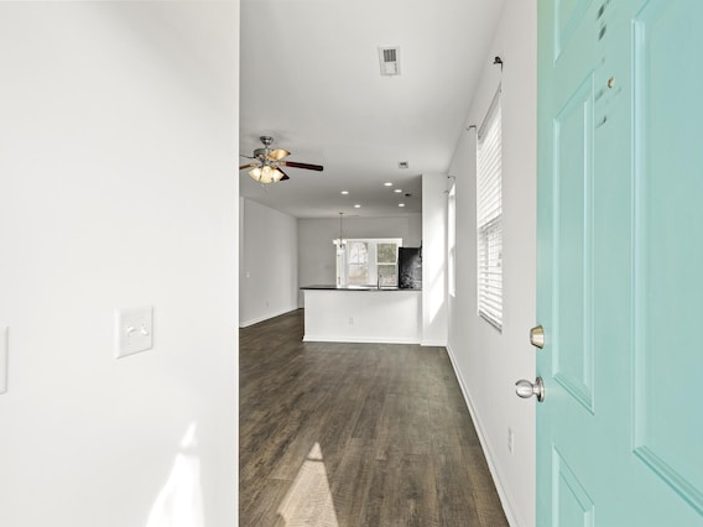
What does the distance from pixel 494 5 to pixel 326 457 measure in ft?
9.07

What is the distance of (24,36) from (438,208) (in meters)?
5.63

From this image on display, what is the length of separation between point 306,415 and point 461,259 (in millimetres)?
2187

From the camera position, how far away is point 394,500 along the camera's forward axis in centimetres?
217

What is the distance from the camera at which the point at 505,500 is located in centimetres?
205

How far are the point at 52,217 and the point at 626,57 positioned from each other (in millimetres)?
1041

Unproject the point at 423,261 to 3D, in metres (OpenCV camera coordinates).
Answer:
(1.05, -0.03, 6.08)

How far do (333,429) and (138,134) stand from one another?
259 cm

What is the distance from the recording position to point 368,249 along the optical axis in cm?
1136

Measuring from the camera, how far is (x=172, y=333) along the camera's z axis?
1.24m

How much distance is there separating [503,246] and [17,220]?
204cm

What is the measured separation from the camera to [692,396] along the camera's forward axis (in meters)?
0.45

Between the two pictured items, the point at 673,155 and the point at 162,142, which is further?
the point at 162,142

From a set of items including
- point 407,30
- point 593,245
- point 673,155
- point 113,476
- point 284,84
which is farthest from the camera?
point 284,84

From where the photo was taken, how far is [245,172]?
20.4ft

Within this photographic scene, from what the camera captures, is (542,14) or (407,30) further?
(407,30)

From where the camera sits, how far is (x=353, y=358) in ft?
18.3

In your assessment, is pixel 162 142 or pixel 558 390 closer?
pixel 558 390

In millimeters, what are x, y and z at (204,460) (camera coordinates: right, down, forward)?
(-471, 637, 1392)

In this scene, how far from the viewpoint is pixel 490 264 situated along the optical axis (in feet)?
9.53

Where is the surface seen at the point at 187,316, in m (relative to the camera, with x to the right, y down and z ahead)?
(-0.49, 0.16, 1.30)

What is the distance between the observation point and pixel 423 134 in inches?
169

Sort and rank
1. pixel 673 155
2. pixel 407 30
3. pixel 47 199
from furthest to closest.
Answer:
pixel 407 30, pixel 47 199, pixel 673 155
